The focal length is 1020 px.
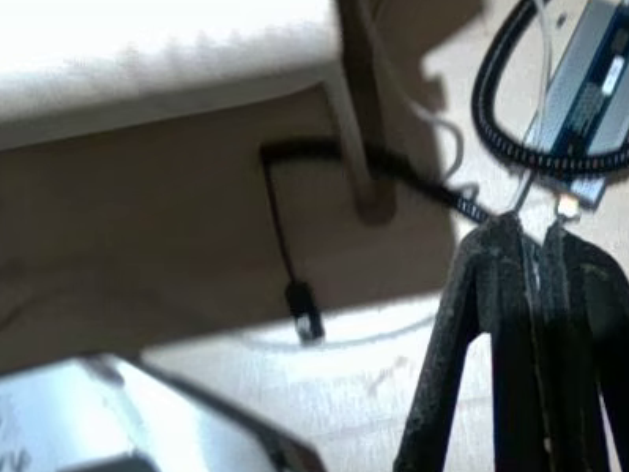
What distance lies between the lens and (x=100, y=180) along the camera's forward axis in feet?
3.75

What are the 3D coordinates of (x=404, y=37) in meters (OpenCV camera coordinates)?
(0.109, -0.234, 1.221)

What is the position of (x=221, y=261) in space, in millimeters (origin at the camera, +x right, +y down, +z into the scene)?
(-96, 28, 1112)

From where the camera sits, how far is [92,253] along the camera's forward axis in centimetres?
113.3

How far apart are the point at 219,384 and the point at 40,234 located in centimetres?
25.4

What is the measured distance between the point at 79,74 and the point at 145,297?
729 mm

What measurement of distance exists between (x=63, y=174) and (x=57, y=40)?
766 mm

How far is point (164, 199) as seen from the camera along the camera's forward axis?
113.0cm

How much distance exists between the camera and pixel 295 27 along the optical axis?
1.299ft

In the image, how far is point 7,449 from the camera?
32.22 inches

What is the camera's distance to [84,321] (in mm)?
1124

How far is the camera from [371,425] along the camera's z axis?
42.12 inches

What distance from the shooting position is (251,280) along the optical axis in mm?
1105

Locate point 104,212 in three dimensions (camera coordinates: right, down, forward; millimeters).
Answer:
(-221, -24, 1138)

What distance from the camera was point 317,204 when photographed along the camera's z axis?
1108 millimetres
